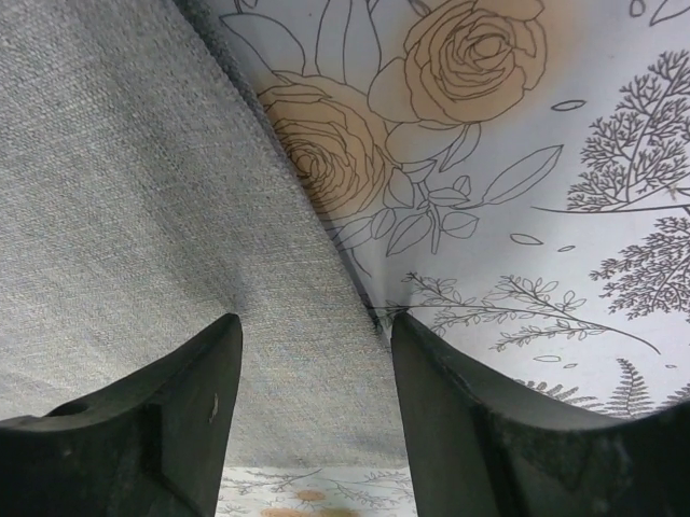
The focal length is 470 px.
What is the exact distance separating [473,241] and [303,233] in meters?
0.044

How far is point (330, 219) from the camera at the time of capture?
12.1 cm

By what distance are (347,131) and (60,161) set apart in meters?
0.071

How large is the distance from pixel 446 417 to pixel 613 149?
0.219 ft

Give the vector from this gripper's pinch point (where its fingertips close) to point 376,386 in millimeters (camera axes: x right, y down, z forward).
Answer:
(22, 29, 32)

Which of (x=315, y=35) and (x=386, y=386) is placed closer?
(x=315, y=35)

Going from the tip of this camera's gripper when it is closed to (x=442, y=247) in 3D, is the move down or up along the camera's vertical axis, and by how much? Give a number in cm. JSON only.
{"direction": "up", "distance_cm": 2.3}

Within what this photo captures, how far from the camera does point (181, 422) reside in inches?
3.28

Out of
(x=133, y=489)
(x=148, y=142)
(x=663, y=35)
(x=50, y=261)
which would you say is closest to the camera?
(x=133, y=489)

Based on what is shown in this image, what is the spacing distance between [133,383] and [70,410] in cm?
1.5

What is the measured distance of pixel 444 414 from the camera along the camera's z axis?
86 millimetres

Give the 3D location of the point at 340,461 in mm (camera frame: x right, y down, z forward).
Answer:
(-3, 107, 243)

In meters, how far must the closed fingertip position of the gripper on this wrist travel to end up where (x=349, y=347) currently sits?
0.021

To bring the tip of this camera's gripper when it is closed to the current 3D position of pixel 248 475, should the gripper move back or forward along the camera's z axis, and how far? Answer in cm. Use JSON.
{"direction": "forward", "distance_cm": 12.1}

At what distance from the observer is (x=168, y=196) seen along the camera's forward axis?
0.384 ft

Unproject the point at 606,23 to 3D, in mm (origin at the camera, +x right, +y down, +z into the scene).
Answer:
(45, -41, 84)

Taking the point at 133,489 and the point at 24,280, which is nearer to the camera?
the point at 133,489

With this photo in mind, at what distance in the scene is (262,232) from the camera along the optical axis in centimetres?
12.3

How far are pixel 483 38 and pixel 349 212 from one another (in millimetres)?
49

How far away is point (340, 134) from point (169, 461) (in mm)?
72

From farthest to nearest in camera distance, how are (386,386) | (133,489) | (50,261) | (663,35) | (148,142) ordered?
(386,386) → (50,261) → (148,142) → (663,35) → (133,489)

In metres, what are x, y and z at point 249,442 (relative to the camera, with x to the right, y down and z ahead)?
(-0.049, 0.094, 0.233)

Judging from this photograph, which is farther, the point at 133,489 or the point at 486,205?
the point at 486,205

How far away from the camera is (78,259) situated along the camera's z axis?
5.40 inches

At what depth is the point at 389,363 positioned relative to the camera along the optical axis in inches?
6.61

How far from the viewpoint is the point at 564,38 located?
86mm

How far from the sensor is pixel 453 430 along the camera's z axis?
8.1 cm
